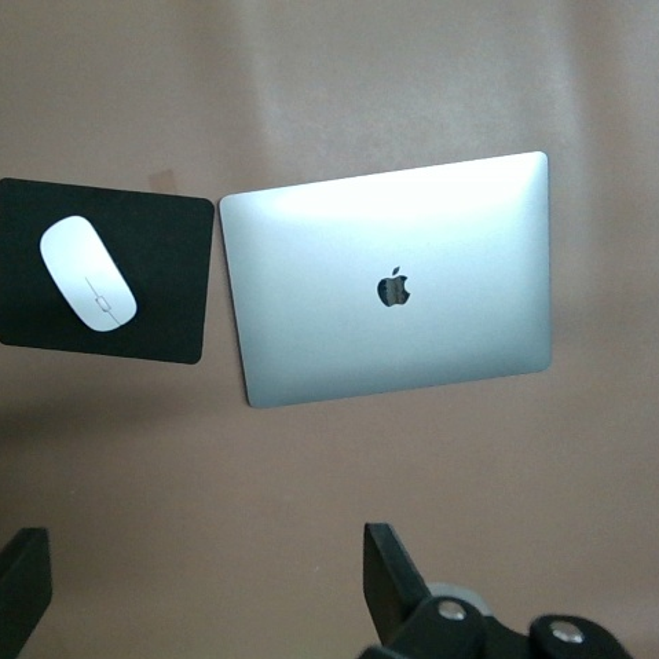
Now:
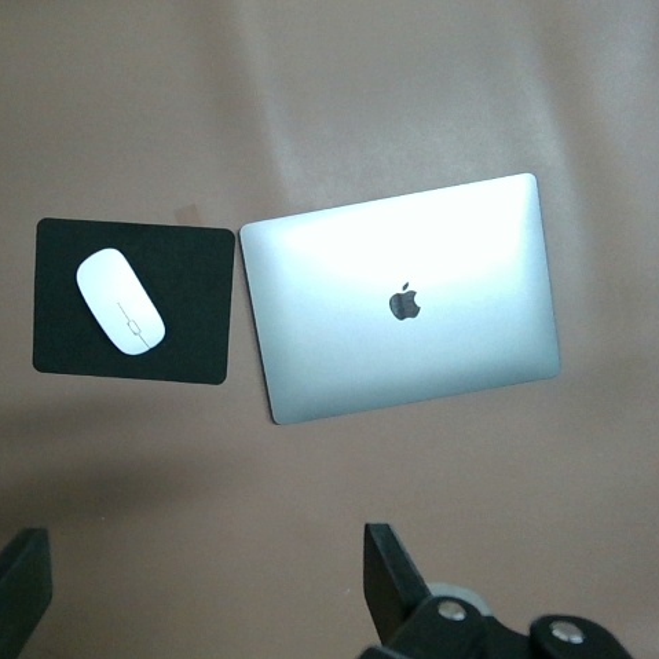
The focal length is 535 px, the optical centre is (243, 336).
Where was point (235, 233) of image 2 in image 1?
[215, 204]
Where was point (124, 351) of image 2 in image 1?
[93, 328]
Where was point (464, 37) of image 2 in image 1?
out of view
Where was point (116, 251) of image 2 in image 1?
[83, 218]
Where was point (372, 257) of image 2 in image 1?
[362, 237]
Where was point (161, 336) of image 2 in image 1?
[133, 313]
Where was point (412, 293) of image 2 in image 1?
[402, 278]
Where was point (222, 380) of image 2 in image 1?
[196, 360]
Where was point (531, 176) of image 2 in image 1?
[542, 155]
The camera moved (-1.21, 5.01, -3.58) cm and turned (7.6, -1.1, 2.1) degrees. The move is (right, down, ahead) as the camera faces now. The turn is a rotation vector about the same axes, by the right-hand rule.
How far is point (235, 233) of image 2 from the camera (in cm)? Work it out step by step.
Match in image 1: (215, 204)
Lens distortion: small
Without the rotation = (215, 204) rotated by (-7.6, 1.1, -2.1) degrees = (222, 278)
Disparity in y = 278 - 233 = 45 px
Pixels from centre = 278 - 336 = -58 px
Depth = (focal length * move down - pixels from centre * move ahead) / disparity = (535 * 5.01 - (-58) * (-3.58)) / 45 = (2680.35 - 207.64) / 45 = 2472.71 / 45 = 54.9 cm
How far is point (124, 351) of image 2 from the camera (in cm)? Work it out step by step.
Match in image 1: (93, 328)
Lens distortion: small
Without the rotation = (93, 328) rotated by (-7.6, 1.1, -2.1) degrees = (104, 404)
Disparity in y = 404 - 351 = 53 px
Pixels from centre = 404 - 336 = 68 px
Depth = (focal length * move down - pixels from centre * move ahead) / disparity = (535 * 5.01 - 68 * (-3.58)) / 53 = (2680.35 - (-243.44)) / 53 = 2923.79 / 53 = 55.2 cm
